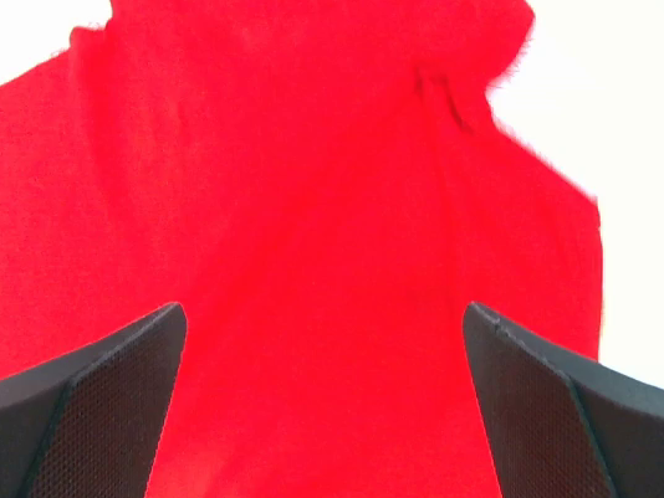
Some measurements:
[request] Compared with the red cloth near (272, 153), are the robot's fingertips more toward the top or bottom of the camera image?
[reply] bottom
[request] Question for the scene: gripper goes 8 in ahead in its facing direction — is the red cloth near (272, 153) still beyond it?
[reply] no
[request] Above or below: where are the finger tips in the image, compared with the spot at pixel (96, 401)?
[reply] above
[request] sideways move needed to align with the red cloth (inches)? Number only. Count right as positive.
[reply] -1.3
